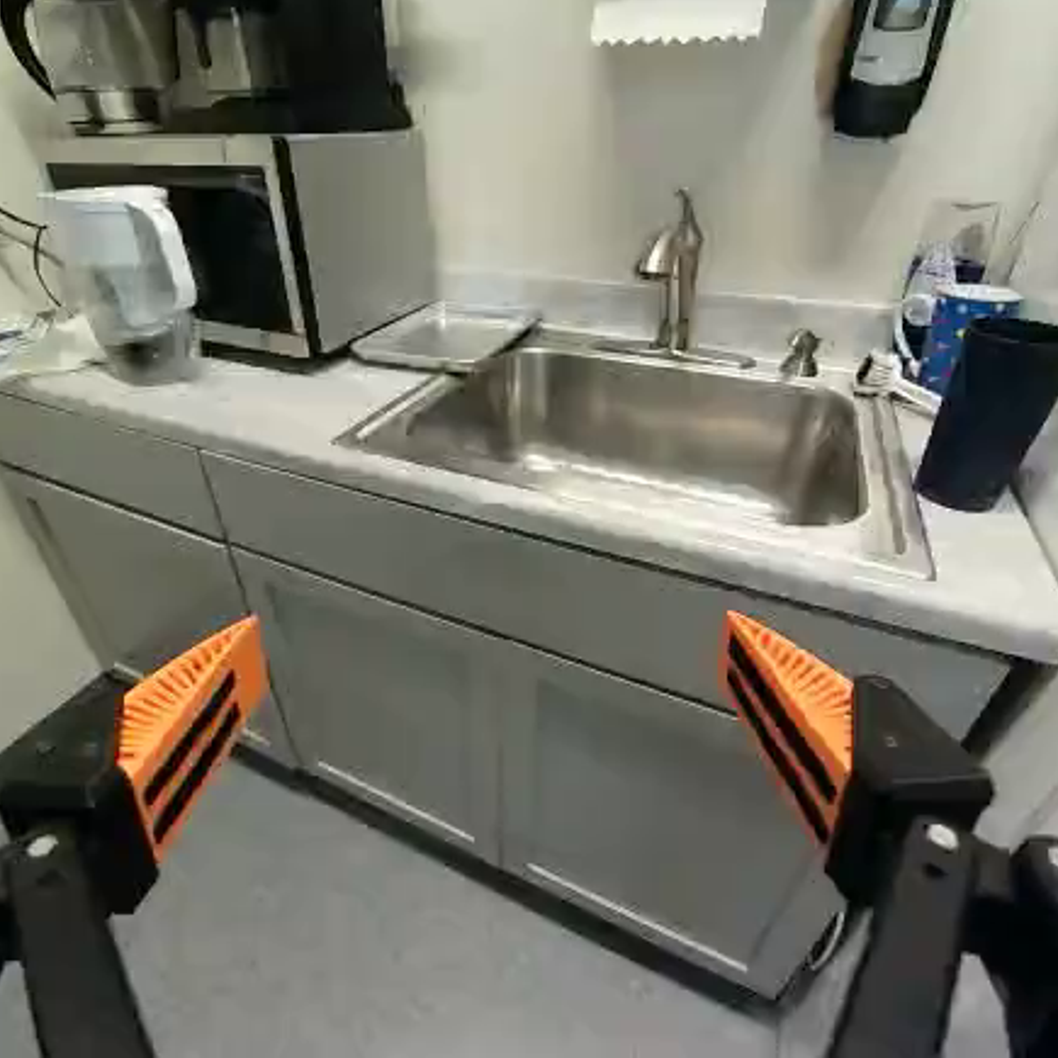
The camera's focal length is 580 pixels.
> Horizontal direction for moving the microwave at (271, 229) to the shallow metal tray at (448, 336)? (left/right)
Right
> The sink at (670, 439) is where the shallow metal tray at (448, 336) has to end up. Which way does it move, left or right?
Right
> The tall dark cup stays put; if you carried the sink at (670, 439) there, would you move it right or left across the image?
Right
> To get the tall dark cup over to the sink at (670, 439), would it have to move closer to the camera or farther from the camera?
Farther
> On the screen, to get to the tall dark cup, which vertical direction does the microwave at (271, 229) need to take?
Down
> Toward the shallow metal tray at (448, 336): does the tall dark cup go closer to the camera or farther from the camera?
Farther
> In the image, to move the microwave at (271, 229) to the sink at (670, 439), is the direction down or up?
Down
